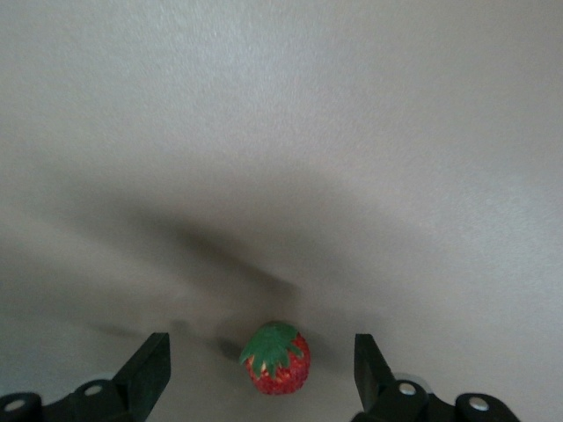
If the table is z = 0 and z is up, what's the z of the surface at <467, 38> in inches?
roughly 0.0 inches

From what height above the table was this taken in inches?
roughly 6.0 inches

